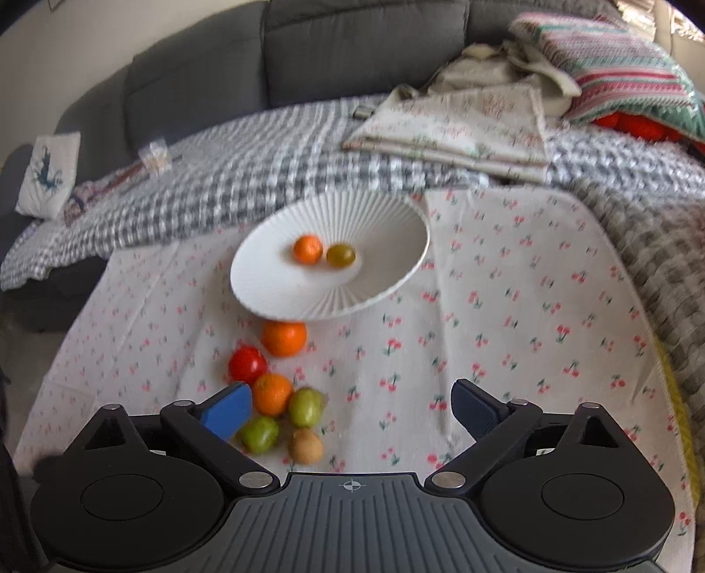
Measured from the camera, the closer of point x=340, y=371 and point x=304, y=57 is point x=340, y=371.
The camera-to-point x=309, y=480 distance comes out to 58 mm.
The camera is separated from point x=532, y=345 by 250 mm.
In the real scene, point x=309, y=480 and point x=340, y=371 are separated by 223 mm, point to point.
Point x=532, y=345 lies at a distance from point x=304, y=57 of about 897 mm.
